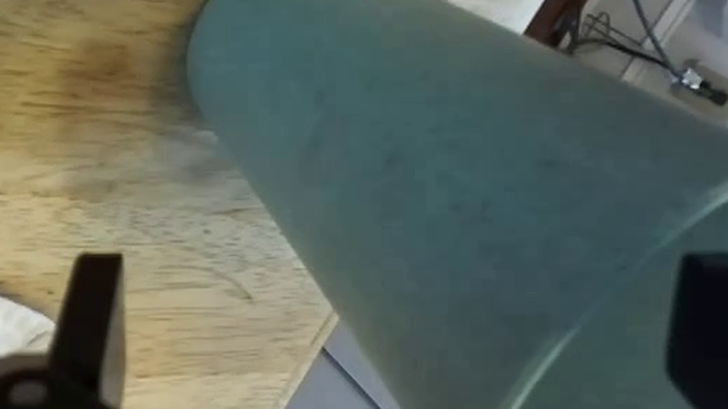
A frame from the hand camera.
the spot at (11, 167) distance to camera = 9.9 inches
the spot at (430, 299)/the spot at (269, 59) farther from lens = the spot at (269, 59)
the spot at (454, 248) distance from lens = 7.2 inches
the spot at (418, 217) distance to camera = 7.5 inches
